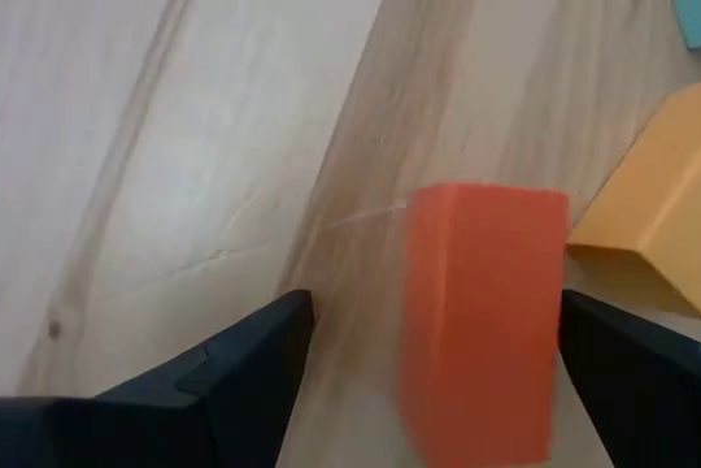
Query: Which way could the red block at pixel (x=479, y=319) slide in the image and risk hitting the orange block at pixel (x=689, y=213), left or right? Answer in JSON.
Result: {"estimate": "right"}
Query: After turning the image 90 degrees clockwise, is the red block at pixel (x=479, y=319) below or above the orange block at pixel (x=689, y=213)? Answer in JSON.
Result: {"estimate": "above"}
